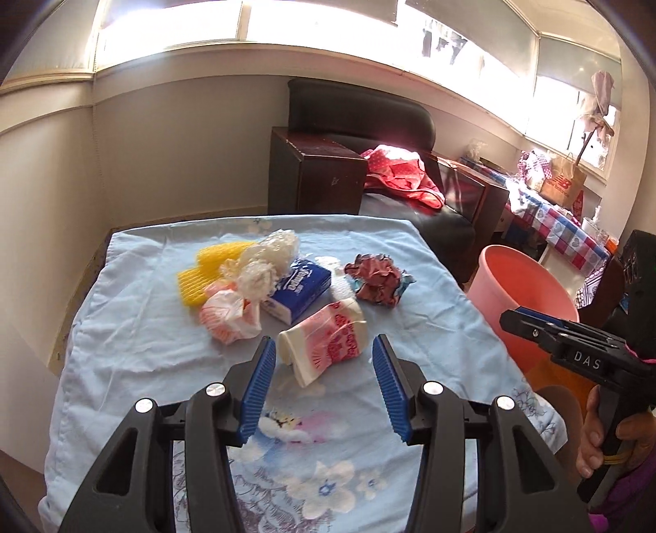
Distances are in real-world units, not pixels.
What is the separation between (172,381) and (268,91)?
1.233 metres

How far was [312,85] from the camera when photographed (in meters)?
0.897

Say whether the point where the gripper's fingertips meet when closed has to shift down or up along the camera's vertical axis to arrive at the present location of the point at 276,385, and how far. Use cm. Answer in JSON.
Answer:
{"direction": "down", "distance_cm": 5.6}

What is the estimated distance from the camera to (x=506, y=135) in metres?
1.472

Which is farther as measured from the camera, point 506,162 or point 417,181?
point 506,162

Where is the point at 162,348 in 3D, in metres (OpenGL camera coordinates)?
(-0.159, -0.068, -0.202)

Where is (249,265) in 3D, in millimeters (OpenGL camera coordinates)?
(-67, 12, -217)

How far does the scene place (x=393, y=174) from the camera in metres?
0.954

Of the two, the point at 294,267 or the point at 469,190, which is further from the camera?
the point at 469,190

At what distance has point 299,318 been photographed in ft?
0.848

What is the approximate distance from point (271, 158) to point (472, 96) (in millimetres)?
1542

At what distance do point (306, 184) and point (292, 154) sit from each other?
14.3 cm

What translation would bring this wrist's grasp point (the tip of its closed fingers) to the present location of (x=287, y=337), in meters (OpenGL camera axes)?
(-0.028, -0.009, -0.052)

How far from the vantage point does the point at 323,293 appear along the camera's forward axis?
292 millimetres

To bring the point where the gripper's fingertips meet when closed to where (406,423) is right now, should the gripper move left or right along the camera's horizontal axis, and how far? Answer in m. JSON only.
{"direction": "right", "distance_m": 0.026}

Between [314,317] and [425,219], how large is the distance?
774 mm

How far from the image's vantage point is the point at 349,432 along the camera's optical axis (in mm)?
173

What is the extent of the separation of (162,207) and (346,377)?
1362 millimetres

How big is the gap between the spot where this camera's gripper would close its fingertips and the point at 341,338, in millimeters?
93

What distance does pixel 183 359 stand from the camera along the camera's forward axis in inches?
7.83

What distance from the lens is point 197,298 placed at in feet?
0.797

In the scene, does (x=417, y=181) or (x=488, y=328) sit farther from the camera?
(x=417, y=181)

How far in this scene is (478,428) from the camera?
6.1 cm

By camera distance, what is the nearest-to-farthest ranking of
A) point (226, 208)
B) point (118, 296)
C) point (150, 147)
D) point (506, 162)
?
1. point (118, 296)
2. point (150, 147)
3. point (226, 208)
4. point (506, 162)

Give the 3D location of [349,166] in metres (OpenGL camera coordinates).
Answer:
(0.060, 0.292, -0.611)

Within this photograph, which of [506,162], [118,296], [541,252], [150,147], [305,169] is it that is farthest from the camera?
[506,162]

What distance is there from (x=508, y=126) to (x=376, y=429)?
2.357 meters
